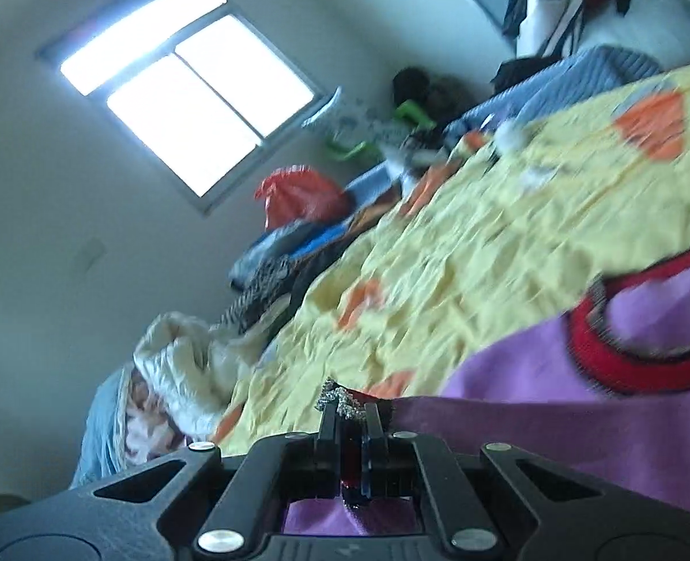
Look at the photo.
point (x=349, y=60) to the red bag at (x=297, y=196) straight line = 164cm
